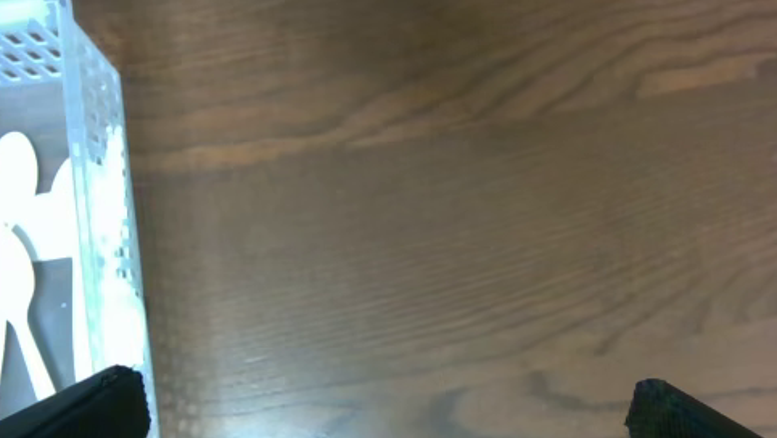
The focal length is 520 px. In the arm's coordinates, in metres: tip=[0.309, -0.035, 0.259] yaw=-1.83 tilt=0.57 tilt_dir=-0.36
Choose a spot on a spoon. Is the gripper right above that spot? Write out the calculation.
Spoon: at (4, 271)
Where the gripper would land: (359, 325)
Error right in the picture ≈ -0.236 m
Error up in the picture ≈ 0.034 m
Picture right, in the arm's axes = (cos(yaw), sin(yaw)) = (cos(-1.83), sin(-1.83)) = (-0.256, -0.967)
Picture up, in the arm's axes = (-sin(yaw), cos(yaw)) = (0.967, -0.256)
Move = error right * picture right + error up * picture up = -0.236 * (-0.256, -0.967) + 0.034 * (0.967, -0.256) = (0.093, 0.220) m
Target = tip + move = (0.309, -0.035) + (0.093, 0.220) = (0.402, 0.185) m
Length of the move = sqrt(0.093^2 + 0.220^2) = 0.239 m
Lined up (within 0.02 m)? 0.239 >= 0.02, so no
